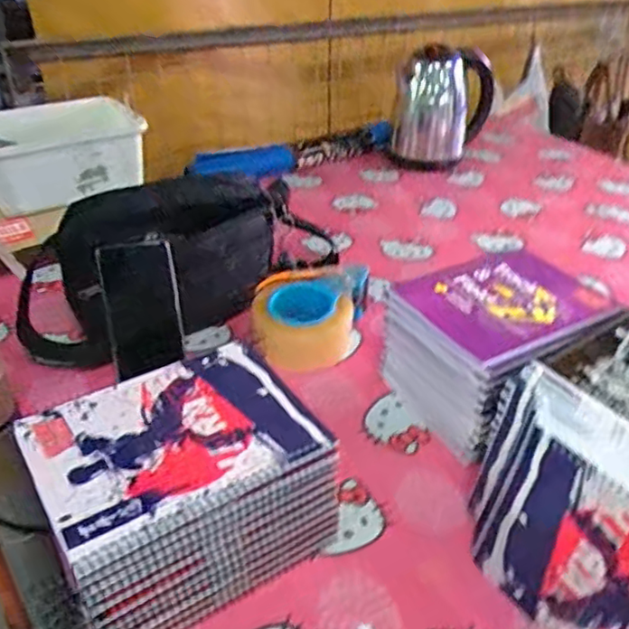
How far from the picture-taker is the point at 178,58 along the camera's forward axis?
43.94 inches

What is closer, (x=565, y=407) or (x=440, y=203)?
(x=565, y=407)

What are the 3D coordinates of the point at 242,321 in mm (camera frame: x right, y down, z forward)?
(-91, 9, 802)

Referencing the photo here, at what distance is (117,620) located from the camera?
42.9 centimetres

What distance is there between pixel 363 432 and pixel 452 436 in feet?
0.30

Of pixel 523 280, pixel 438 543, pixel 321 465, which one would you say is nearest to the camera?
pixel 321 465

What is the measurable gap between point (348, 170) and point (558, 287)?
70.8cm

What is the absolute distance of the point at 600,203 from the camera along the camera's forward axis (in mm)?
1143

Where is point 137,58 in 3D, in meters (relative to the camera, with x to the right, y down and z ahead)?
(-0.304, -0.440, 1.086)

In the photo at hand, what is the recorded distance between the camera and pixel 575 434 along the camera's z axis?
46.3 cm

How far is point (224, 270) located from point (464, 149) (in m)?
0.73

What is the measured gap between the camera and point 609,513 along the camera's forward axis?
434 millimetres

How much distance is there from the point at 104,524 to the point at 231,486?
0.09 metres

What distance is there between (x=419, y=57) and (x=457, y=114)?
0.494 feet

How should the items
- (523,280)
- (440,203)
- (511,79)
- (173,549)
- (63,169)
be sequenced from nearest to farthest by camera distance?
(173,549) < (523,280) < (63,169) < (440,203) < (511,79)

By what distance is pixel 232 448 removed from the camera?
0.47 meters

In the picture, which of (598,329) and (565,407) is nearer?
(565,407)

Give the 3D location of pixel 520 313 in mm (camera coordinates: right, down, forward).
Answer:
(208, -1, 640)

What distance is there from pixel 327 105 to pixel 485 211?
0.52 m

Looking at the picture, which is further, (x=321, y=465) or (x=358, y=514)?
(x=358, y=514)

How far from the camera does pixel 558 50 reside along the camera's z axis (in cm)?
161.4

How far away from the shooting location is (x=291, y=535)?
0.50 meters

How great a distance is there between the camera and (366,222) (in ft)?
3.56
